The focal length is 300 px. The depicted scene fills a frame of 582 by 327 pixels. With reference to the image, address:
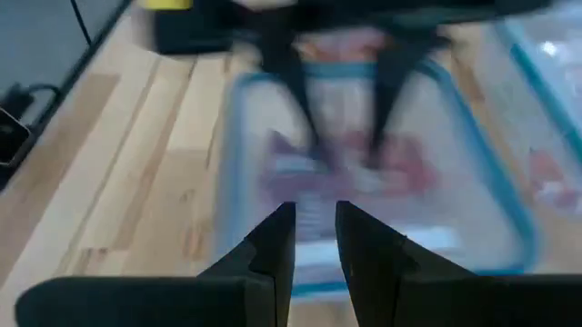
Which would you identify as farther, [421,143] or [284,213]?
[421,143]

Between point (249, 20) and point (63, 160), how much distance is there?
0.845 feet

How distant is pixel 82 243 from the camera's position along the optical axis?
0.775ft

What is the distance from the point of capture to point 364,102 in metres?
0.32

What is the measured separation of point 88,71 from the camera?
0.37 metres

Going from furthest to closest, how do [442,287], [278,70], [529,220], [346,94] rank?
1. [346,94]
2. [529,220]
3. [278,70]
4. [442,287]

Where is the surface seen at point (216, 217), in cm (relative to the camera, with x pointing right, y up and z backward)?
(-5.9, -4.4, -24.6)

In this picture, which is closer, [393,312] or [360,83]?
[393,312]

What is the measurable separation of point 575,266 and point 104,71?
501 mm

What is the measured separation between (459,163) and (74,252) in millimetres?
336

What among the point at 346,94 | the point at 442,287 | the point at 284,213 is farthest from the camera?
the point at 346,94

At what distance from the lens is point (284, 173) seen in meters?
0.27

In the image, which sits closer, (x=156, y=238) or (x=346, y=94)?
(x=156, y=238)

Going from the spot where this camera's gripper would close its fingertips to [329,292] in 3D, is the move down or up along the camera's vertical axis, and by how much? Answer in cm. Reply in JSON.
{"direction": "down", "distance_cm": 7.3}

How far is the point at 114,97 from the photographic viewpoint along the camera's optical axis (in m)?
0.34

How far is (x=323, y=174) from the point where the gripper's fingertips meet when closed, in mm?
160

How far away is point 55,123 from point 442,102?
16.41 inches

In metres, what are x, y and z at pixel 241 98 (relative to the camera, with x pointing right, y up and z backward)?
(-0.052, 0.074, -0.328)

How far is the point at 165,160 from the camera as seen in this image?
28.2 cm

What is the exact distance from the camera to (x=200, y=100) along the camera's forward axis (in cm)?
32.9

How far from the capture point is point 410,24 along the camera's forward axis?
0.477 feet

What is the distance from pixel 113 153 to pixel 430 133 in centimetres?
31.4

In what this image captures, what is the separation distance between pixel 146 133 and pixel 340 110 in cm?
20.2

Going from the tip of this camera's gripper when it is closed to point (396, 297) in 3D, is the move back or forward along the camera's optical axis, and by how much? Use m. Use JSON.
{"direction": "back", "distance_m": 0.049}

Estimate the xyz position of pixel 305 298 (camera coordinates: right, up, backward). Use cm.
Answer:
(1.2, -9.4, -20.8)

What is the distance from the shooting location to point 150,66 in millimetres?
367

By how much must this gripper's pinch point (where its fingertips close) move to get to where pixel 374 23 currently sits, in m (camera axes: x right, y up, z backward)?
(0.031, 0.087, -0.034)
